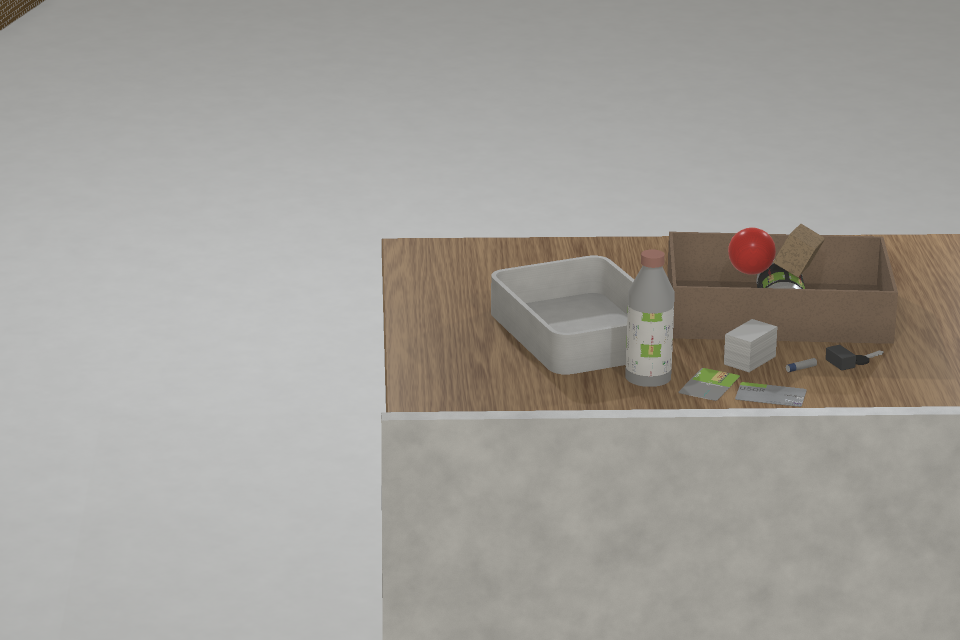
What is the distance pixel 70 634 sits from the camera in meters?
4.36

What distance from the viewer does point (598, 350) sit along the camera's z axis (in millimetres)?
3553

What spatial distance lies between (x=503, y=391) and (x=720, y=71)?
11.852 ft

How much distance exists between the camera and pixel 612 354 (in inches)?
140.34

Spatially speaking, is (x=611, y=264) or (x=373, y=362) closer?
(x=611, y=264)

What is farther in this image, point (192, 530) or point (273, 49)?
point (273, 49)

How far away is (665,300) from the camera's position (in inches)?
136.78

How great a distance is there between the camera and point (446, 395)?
11.443 feet

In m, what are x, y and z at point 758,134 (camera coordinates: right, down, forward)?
(0.673, -0.448, 6.554)

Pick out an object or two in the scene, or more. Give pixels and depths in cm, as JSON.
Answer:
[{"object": "box", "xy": [799, 250], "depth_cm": 367.8}, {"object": "bin", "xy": [566, 311], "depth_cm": 373.1}]

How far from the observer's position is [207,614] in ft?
14.50

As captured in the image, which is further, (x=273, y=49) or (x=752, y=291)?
(x=273, y=49)

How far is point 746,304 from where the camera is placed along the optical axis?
3635 millimetres

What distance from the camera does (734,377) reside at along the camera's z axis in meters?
3.54

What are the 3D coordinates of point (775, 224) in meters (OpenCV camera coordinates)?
(0.656, -0.212, 6.016)

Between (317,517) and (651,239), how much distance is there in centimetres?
102.9

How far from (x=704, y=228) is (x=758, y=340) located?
2.45 m

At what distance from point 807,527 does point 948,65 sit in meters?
4.21
